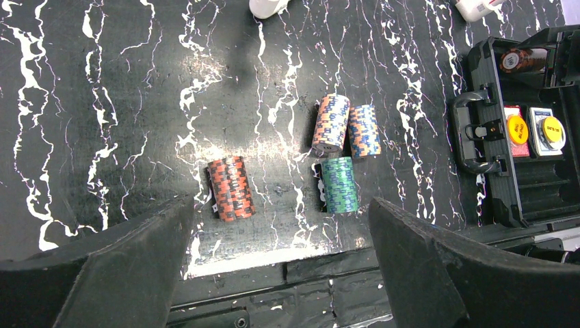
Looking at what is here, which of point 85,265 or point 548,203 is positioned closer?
point 85,265

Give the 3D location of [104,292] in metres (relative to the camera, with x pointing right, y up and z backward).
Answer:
(-0.047, -0.033, -0.077)

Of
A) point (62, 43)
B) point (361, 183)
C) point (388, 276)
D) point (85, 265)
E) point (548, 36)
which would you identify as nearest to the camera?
point (85, 265)

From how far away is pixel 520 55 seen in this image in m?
0.493

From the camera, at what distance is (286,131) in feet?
1.266

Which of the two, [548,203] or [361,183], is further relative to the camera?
[548,203]

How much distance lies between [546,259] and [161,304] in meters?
0.602

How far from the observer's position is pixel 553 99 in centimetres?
56.8

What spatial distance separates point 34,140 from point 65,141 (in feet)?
0.083

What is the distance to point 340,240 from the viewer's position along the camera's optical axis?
0.393 m

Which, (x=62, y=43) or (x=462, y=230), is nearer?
(x=62, y=43)

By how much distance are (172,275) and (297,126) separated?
294mm

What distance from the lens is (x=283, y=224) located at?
14.46 inches

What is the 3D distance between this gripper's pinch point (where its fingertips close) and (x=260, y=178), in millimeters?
217

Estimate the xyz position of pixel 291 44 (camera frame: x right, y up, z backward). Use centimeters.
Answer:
(0.9, 16.9, -40.6)

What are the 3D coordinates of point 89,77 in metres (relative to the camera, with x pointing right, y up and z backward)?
(-0.208, 0.095, -0.311)

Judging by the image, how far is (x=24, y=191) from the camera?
0.914 ft

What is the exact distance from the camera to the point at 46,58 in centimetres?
29.9

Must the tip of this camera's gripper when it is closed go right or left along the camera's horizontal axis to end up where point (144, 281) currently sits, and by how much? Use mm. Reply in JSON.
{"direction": "left", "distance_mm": 45}

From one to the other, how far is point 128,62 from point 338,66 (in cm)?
27.5

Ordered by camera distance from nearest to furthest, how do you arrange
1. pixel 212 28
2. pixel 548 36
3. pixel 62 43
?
pixel 62 43, pixel 212 28, pixel 548 36

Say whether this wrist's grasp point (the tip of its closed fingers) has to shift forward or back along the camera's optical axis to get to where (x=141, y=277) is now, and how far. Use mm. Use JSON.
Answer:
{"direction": "back", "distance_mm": 53}

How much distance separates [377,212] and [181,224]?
0.090m

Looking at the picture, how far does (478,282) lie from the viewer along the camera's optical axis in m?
0.066

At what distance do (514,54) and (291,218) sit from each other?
1.587ft

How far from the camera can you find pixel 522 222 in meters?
0.453

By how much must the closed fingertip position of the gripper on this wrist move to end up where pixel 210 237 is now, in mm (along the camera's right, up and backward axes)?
(-82, -62, -185)
